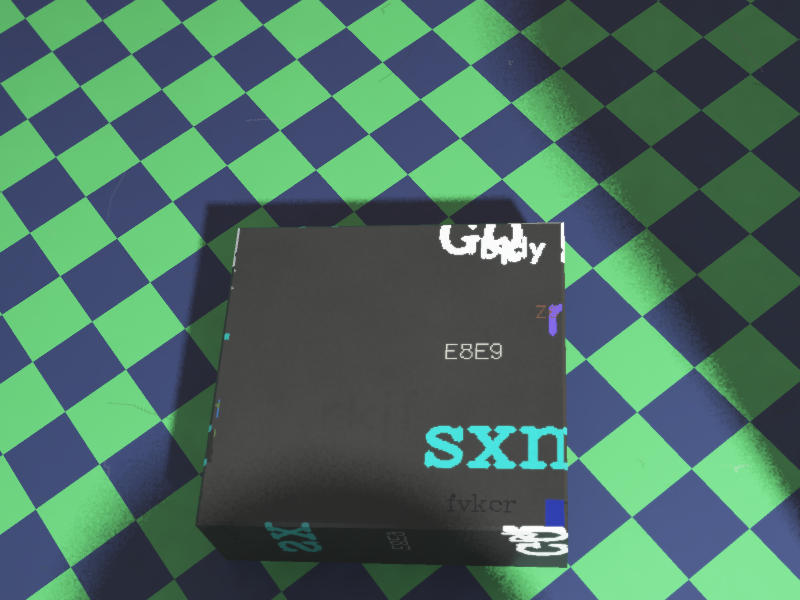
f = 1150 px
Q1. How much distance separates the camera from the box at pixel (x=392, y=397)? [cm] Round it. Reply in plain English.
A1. Looks like 26 cm.

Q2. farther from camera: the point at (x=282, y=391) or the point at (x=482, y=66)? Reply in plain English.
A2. The point at (x=482, y=66) sits farther back.

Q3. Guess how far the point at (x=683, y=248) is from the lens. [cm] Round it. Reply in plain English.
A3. About 31 cm from the camera.

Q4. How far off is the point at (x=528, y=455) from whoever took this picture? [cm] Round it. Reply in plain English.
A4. I'd estimate 25 cm.

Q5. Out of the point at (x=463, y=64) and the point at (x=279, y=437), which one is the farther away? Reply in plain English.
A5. The point at (x=463, y=64) is further.

